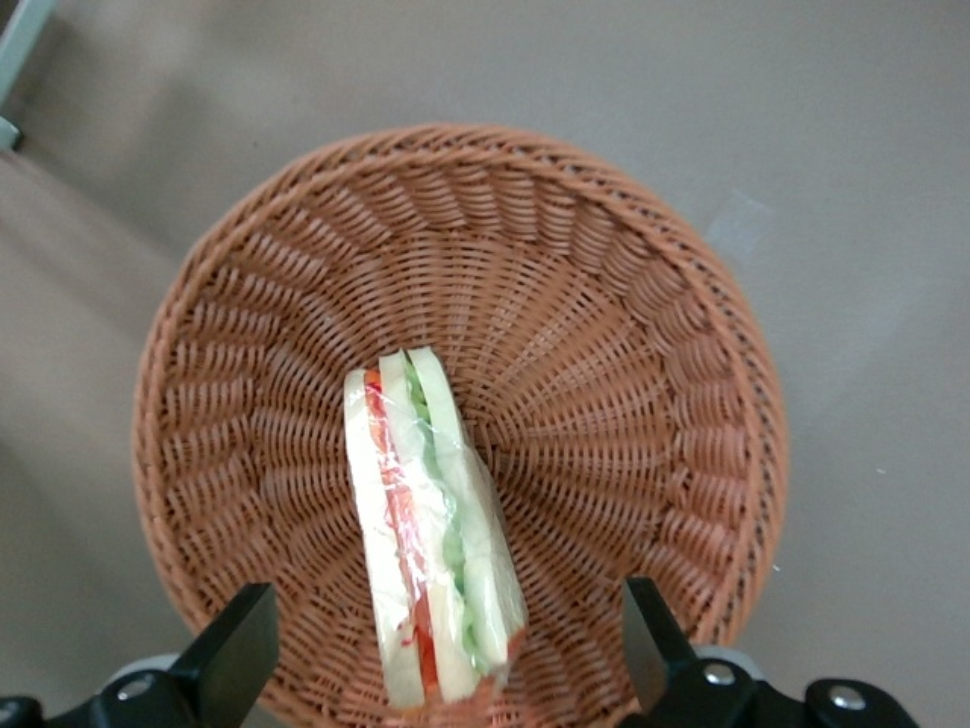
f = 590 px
If this photo were flipped top-to-bottom, would the sandwich be to the right or left of the basket weave? Answer: left
In standard image pixel coordinates, would the check x(the basket weave) > x(the sandwich) pass? Answer: yes
